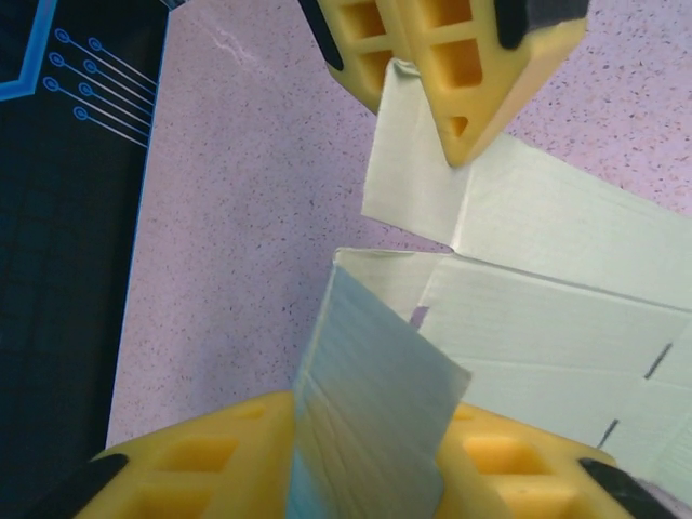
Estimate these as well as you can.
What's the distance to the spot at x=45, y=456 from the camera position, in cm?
That's 45.7 cm.
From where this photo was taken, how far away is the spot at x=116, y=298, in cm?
54.7 cm.
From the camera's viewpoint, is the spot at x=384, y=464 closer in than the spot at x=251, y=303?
Yes.
